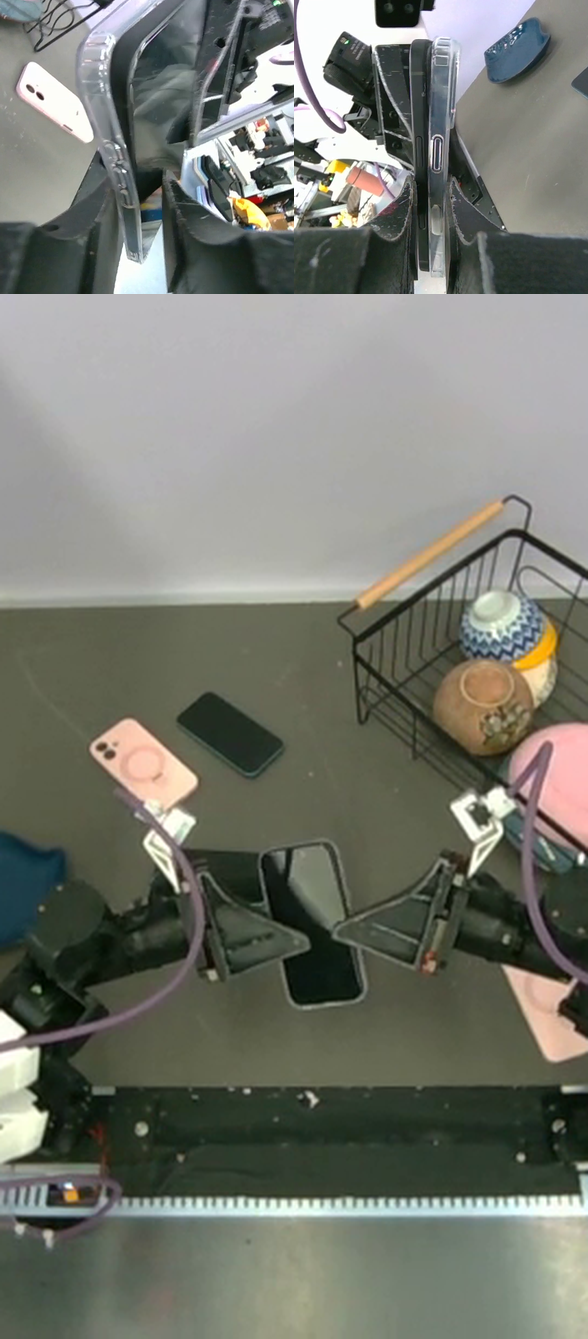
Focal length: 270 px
Q1. Camera-to-phone near [156, 95] range? Use inches. Leave out the unit.
A1. 4.4

Q2. Please compute the straight-line distance between the surface at [104, 243] and the phone near [156, 95]. Use inches. Leave out the unit.
A2. 2.4

Q3. Which is closer to the camera if you compare the surface at [251, 189] and the surface at [104, 243]?
A3. surface at [104, 243]

Q4. distance between the surface at [241, 38] and the surface at [141, 59]? Use inches. Leave out the unit.
A4. 6.2

Q5. Verify: the surface at [141, 59] has smaller depth from the camera than the surface at [232, 40]. (yes/no)
A5. yes

